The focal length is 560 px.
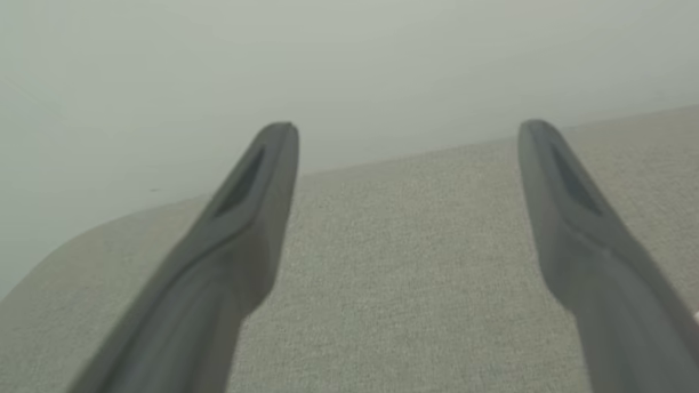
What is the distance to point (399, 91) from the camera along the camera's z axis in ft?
2.163

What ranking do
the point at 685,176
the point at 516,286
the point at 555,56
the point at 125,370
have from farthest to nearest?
the point at 555,56
the point at 685,176
the point at 516,286
the point at 125,370

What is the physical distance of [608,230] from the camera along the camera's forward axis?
7.7cm

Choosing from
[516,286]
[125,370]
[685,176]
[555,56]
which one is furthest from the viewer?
[555,56]

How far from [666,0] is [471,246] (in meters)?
0.431

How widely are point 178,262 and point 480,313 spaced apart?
0.267m

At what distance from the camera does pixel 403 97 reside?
664mm

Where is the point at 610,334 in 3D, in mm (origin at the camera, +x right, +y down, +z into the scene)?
(33, 17, 70)

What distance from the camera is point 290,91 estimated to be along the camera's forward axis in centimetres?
67.2

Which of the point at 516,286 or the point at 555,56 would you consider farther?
the point at 555,56

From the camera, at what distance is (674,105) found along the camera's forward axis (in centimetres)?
64.4

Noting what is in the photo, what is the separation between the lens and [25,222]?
803 millimetres

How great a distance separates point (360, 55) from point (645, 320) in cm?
60.1

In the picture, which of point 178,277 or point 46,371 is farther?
point 46,371

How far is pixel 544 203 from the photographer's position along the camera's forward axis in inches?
3.41

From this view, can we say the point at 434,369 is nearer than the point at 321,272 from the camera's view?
Yes

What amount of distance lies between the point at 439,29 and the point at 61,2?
423 mm

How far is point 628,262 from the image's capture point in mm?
72

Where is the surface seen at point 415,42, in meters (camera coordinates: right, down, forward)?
(0.074, -0.178, 0.626)

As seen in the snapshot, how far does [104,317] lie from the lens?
425 millimetres

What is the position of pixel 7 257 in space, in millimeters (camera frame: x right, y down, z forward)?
(-459, 77, 837)

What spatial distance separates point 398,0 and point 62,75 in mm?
403

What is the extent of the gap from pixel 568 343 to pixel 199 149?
543mm
